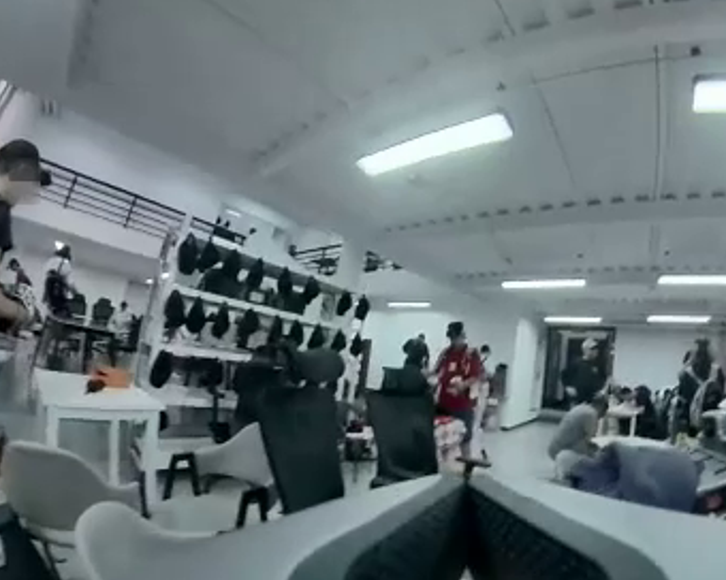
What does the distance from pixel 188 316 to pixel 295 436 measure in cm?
169.7

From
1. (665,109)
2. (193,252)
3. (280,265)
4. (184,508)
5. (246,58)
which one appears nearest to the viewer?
(184,508)

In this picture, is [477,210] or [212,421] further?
[477,210]

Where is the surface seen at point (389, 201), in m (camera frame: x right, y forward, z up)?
(0.285, 3.773, 1.041)

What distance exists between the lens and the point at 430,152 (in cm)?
210.2

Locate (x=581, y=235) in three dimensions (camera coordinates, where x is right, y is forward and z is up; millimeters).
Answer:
(2631, 3335, 740)

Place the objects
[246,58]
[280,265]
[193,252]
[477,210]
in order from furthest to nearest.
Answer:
[477,210], [280,265], [193,252], [246,58]

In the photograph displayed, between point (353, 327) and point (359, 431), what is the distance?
3.724 ft

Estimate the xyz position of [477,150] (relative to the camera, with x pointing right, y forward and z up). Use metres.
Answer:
(0.907, 2.518, 1.212)

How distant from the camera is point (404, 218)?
13.564 ft

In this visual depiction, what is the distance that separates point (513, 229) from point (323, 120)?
2.223m

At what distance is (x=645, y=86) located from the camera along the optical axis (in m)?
1.309

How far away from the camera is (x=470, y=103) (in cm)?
201.8

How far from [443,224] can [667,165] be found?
2.613 meters

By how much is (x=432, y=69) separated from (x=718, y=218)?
9.275 feet

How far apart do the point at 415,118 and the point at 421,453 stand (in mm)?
2360

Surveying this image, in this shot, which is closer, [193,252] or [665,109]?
[665,109]

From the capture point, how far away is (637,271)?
3636 millimetres

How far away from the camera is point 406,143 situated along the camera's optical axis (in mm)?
2090

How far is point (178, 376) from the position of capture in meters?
2.572

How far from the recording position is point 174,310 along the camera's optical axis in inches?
91.85

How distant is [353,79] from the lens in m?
2.109

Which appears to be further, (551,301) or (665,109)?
(551,301)
